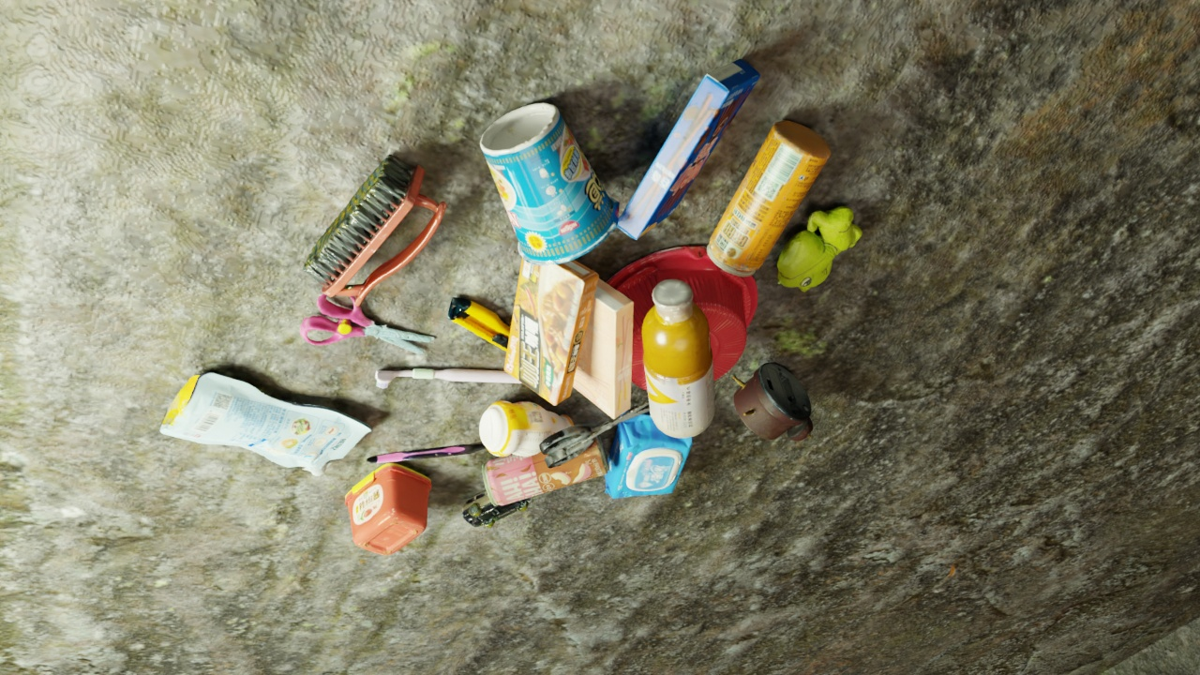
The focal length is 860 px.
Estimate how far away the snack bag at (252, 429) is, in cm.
91.3
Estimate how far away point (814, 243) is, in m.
0.877
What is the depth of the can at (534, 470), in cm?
104.5
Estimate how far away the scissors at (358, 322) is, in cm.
85.4
